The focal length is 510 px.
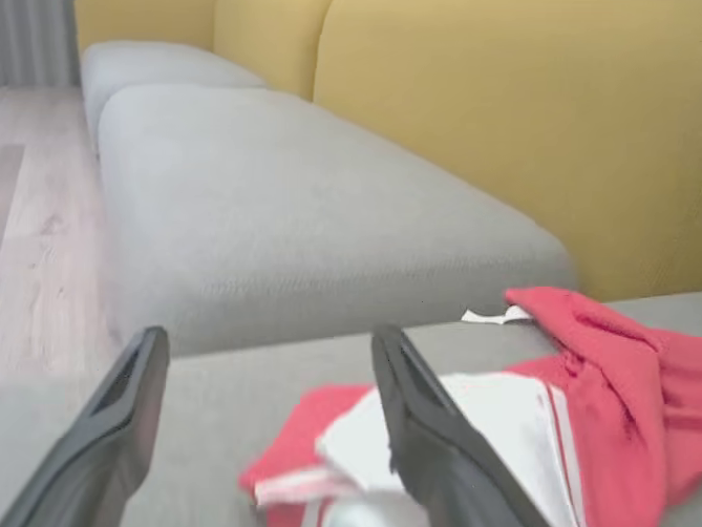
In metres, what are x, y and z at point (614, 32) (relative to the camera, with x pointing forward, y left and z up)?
(0.754, -0.346, 0.306)

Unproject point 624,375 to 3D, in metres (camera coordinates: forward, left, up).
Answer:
(0.316, -0.156, -0.065)

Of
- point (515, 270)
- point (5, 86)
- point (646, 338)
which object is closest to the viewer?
point (646, 338)

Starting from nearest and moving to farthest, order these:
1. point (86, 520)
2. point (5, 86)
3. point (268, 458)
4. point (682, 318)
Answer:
point (86, 520)
point (268, 458)
point (682, 318)
point (5, 86)

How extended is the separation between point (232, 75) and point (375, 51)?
64.0 centimetres

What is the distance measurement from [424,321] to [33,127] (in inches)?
85.78

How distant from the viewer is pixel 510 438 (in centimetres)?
20.9

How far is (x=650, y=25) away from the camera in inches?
28.24

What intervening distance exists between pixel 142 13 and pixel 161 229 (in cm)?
230.3

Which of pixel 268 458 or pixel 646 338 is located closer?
pixel 268 458

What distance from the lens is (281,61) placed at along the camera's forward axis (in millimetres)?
1703

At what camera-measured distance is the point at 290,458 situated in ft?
0.69

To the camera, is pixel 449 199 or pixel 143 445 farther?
pixel 449 199

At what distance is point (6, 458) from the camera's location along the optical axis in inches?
8.81

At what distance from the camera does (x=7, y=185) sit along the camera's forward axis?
4.854 ft

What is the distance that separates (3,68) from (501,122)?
310.3 cm

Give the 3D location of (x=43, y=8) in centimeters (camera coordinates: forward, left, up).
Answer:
(279.6, 176.5, 148.7)

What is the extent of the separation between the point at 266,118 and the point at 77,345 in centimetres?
57.2

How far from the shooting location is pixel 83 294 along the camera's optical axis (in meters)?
1.01

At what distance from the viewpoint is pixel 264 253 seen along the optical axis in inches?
21.36

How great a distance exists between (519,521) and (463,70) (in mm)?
1017

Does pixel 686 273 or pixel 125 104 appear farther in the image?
pixel 125 104

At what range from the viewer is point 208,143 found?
0.82m
